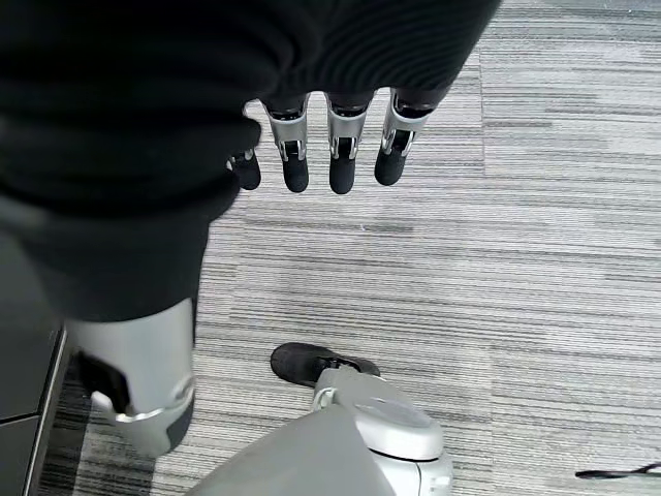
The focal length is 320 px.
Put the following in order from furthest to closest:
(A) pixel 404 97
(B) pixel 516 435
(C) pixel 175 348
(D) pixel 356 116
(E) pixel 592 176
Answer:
1. (E) pixel 592 176
2. (B) pixel 516 435
3. (D) pixel 356 116
4. (A) pixel 404 97
5. (C) pixel 175 348

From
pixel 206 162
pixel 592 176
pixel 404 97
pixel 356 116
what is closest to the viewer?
pixel 206 162

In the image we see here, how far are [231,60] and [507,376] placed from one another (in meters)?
0.647

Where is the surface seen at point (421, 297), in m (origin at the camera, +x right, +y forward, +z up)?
(0.196, 0.595, -0.062)

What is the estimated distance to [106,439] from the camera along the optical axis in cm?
59.6

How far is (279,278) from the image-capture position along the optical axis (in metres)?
0.630

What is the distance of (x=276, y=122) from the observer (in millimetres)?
140

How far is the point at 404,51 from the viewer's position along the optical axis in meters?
0.076

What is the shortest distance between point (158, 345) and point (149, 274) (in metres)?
0.022

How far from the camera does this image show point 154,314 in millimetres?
75

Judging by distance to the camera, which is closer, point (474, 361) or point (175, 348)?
point (175, 348)

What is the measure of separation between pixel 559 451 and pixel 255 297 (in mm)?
571

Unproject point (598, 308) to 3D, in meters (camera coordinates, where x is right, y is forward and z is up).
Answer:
(0.489, 0.562, -0.078)

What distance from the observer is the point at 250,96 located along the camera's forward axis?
6.5 cm

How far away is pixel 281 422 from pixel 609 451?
1.760 ft

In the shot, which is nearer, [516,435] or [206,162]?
[206,162]

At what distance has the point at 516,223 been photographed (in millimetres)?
603

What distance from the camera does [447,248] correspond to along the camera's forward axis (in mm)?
607

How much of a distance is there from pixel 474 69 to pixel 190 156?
801 mm

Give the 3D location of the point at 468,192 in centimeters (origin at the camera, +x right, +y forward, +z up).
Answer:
(29.3, 62.4, 13.4)

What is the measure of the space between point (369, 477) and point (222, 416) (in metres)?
0.482

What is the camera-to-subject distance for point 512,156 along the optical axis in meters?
0.628

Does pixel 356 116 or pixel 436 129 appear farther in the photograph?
pixel 436 129
